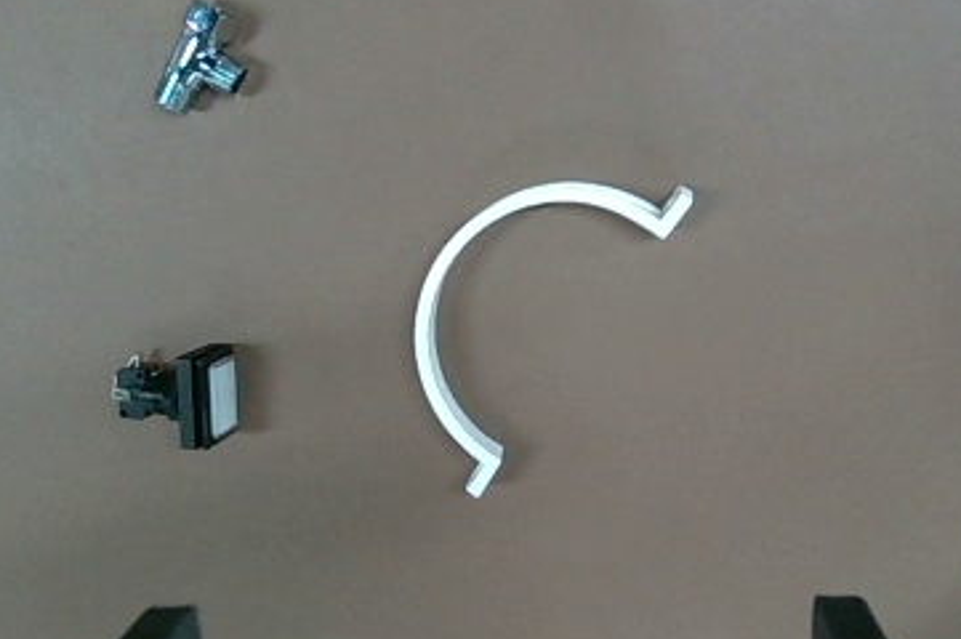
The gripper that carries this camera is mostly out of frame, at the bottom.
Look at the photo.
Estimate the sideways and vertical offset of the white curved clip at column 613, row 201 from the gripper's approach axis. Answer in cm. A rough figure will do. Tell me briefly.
It's 3 centimetres to the right and 5 centimetres up.
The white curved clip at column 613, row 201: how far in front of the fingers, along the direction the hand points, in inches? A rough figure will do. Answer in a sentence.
Measured along the approach axis, the fingertips are short of the white curved clip at column 613, row 201 by 15 inches.
